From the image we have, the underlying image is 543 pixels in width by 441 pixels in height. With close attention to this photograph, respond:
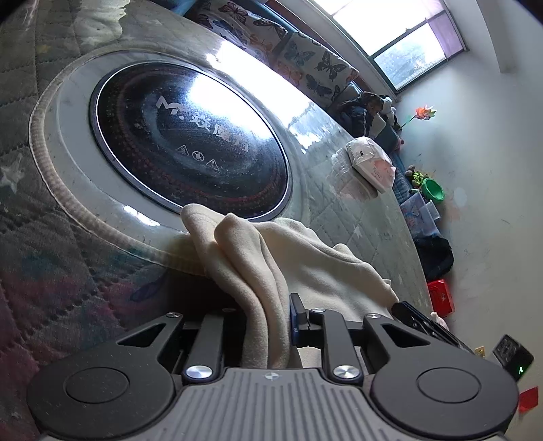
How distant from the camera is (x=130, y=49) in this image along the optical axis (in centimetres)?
20.2

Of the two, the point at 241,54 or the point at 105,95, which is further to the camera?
the point at 241,54

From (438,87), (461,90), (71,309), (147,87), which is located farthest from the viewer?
(438,87)

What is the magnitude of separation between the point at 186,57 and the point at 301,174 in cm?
23.9

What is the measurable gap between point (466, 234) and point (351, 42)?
226.6 centimetres

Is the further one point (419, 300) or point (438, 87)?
point (438, 87)

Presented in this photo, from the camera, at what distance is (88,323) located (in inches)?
3.82

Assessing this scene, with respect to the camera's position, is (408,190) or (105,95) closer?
(105,95)

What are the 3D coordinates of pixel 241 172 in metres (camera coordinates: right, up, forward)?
(-0.031, 0.065, 0.243)

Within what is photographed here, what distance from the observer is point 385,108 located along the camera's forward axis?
205.4 cm

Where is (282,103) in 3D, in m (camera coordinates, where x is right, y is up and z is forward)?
(0.016, 0.242, 0.407)

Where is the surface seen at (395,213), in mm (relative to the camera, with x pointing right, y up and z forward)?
(316, 65, 601)

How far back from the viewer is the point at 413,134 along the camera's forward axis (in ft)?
7.834

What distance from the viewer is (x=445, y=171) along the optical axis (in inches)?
80.41

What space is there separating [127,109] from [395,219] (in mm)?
593

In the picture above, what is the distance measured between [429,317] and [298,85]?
172.8 centimetres

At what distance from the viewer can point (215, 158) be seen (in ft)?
0.742

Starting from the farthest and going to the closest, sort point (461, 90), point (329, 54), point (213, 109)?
point (461, 90) > point (329, 54) > point (213, 109)

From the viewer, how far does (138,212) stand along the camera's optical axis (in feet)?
0.488

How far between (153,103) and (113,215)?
13.3 centimetres

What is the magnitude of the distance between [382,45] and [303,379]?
3314 mm

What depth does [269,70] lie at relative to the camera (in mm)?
466

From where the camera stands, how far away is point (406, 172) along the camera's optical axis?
222.3cm
